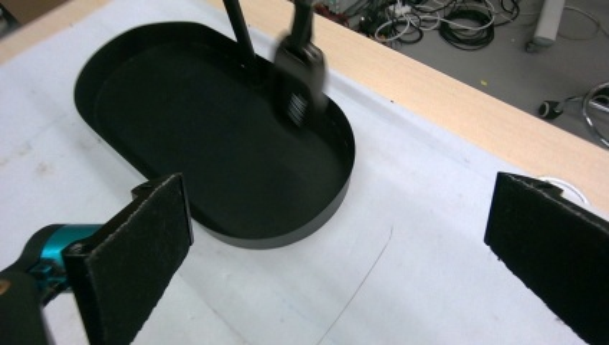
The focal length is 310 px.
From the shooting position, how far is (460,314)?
0.214m

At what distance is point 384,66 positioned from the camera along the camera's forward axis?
1.166 ft

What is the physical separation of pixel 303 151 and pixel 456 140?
13.8 cm

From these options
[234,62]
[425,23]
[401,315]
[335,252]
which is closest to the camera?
[401,315]

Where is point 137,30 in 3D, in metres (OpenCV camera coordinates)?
(-0.182, -0.154, 0.338)

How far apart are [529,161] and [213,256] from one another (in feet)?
0.967

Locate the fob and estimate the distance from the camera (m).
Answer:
[300,78], 0.211 m

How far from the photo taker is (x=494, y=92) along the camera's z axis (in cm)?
111.9

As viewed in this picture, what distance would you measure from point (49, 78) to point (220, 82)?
202 millimetres

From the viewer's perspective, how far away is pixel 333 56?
1.199 feet

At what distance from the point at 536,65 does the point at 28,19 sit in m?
2.099

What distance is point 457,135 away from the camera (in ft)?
0.928

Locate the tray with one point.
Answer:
(336,193)

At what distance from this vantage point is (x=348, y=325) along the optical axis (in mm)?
215

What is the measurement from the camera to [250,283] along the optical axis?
232 millimetres

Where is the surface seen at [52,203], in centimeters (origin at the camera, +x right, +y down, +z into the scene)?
(-22.3, 2.8, 27.4)

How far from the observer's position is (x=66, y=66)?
0.359 m

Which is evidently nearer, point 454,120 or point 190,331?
point 190,331

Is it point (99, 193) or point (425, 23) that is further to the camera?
point (425, 23)

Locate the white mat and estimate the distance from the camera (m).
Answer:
[401, 286], 0.225 m
